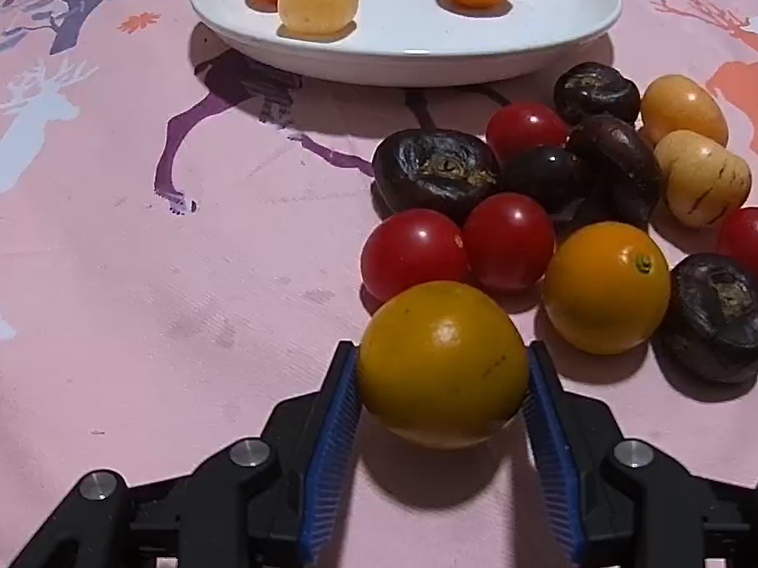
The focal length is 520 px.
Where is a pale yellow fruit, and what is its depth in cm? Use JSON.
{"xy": [709, 180], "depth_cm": 16.5}
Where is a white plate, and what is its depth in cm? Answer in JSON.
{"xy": [412, 55], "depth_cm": 19.2}
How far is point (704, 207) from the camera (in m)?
0.170
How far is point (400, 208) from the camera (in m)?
0.170
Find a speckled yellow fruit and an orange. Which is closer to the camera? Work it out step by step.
Speckled yellow fruit: pixel (440, 367), depth ≈ 9.6 cm
Orange: pixel (607, 281), depth ≈ 12.6 cm
Compare the depths: 9.6 < 12.6
Answer: speckled yellow fruit
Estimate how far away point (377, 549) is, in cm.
10.5
